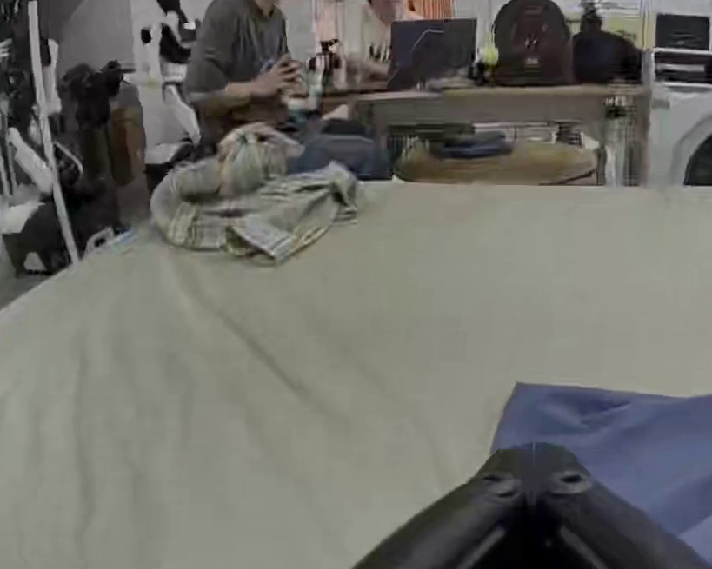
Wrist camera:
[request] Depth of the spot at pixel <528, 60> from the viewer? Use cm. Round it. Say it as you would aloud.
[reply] one hundred sixteen centimetres
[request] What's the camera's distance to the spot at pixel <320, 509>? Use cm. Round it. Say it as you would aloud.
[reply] thirty-one centimetres
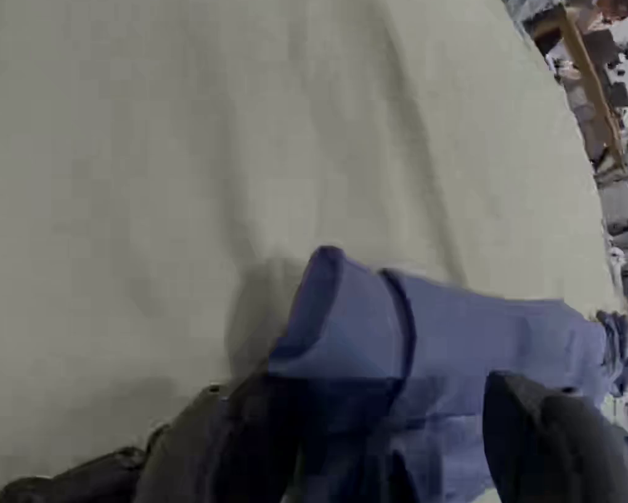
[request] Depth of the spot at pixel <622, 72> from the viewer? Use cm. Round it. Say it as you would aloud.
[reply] two hundred sixty-three centimetres
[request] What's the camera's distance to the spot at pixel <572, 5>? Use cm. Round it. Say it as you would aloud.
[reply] one hundred sixteen centimetres
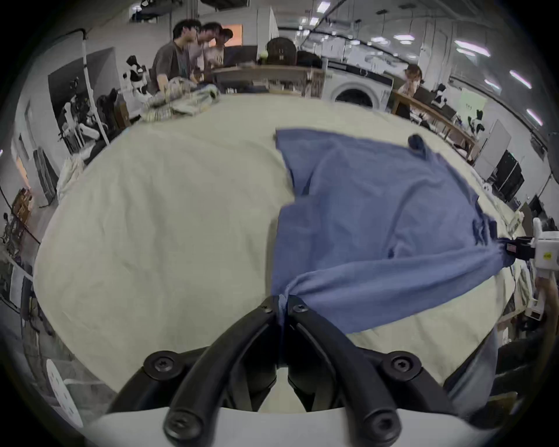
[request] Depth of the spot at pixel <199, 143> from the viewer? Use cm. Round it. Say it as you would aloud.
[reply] thirty centimetres
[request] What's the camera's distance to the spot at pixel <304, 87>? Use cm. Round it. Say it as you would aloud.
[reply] one hundred thirteen centimetres
